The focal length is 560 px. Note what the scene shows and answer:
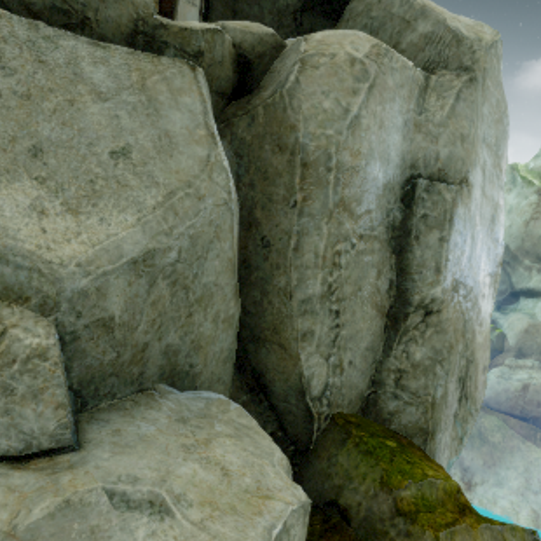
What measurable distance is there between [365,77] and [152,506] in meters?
7.11

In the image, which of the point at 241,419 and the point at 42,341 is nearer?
the point at 42,341

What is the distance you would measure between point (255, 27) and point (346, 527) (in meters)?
8.56

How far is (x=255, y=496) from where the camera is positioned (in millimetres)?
5617

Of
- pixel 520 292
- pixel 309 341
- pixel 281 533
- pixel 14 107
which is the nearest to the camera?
pixel 281 533

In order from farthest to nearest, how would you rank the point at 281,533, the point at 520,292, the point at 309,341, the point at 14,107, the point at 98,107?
the point at 520,292 → the point at 309,341 → the point at 98,107 → the point at 14,107 → the point at 281,533

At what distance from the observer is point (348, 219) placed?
9303mm

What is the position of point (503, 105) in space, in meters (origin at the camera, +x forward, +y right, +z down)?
(13.65, 5.70, -3.97)

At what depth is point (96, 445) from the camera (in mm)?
5605

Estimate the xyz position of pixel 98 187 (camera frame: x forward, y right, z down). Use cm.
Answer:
(677, -197, -93)

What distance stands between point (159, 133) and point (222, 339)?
2.98m

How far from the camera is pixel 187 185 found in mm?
7239

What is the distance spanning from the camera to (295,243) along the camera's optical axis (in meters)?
9.00

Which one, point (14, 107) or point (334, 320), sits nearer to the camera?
point (14, 107)

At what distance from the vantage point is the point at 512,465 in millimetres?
42238

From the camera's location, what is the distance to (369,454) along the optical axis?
8888 millimetres

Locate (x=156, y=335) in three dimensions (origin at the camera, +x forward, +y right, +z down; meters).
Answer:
(7.03, -1.41, 0.84)

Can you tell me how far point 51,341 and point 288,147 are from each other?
482 cm

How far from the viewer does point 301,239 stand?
29.5 feet

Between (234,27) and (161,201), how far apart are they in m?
4.59

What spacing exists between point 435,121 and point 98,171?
706 centimetres

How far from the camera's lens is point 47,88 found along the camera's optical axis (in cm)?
693

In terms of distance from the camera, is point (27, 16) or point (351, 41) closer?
point (27, 16)
